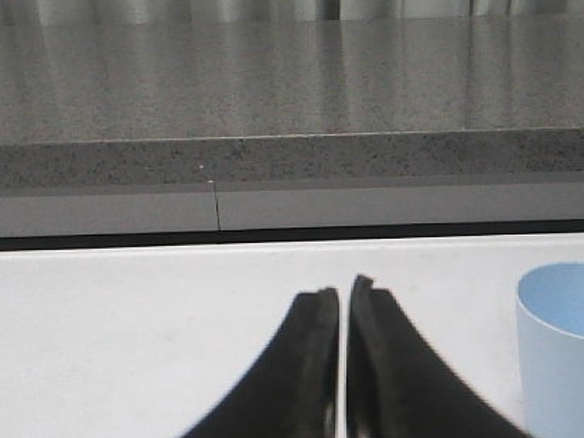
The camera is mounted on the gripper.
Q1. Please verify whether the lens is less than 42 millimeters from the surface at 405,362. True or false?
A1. False

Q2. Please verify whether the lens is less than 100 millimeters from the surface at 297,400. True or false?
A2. True

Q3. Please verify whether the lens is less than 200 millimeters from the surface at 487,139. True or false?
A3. False

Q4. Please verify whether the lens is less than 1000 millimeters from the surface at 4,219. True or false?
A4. True

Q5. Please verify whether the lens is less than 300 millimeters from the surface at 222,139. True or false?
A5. False

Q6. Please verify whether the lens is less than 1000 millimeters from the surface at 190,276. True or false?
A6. True

